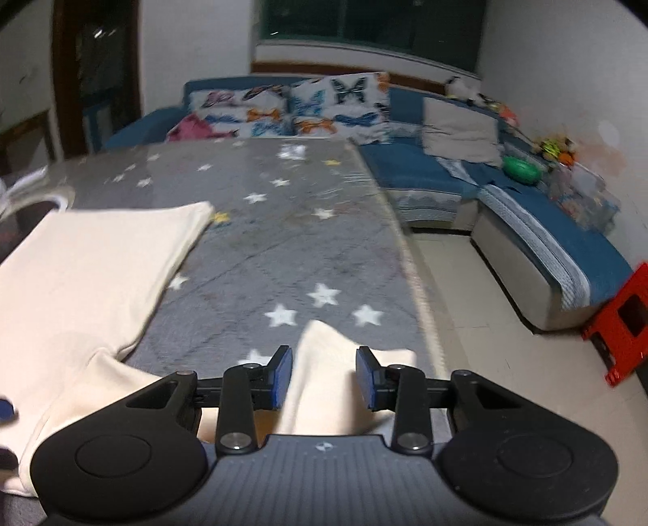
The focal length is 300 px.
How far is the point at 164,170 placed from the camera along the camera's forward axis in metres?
0.408

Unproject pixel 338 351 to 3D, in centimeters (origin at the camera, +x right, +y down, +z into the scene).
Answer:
(0.9, 4.1, 16.8)

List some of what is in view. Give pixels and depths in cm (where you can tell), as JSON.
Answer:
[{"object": "red stool", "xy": [624, 324]}, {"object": "blue sofa", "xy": [547, 226], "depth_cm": 107.2}]

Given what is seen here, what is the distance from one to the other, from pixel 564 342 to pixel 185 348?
149.9cm

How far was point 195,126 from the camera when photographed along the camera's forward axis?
132.9cm

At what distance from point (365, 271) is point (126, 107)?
12.773ft

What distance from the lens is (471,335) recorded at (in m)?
1.065

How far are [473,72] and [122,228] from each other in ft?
10.401

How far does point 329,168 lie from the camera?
0.435m

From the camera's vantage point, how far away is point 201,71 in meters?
1.504

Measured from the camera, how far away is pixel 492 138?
5.547 ft

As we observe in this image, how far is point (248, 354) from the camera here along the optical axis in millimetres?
189

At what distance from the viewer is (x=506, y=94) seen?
5.978 feet

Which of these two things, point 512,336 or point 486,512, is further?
point 512,336

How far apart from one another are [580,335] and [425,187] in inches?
43.27

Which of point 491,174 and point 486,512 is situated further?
point 491,174

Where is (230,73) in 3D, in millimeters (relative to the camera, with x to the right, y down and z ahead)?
(-607, -1345, 1559)

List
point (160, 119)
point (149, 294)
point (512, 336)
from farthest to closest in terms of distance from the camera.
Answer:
1. point (160, 119)
2. point (512, 336)
3. point (149, 294)
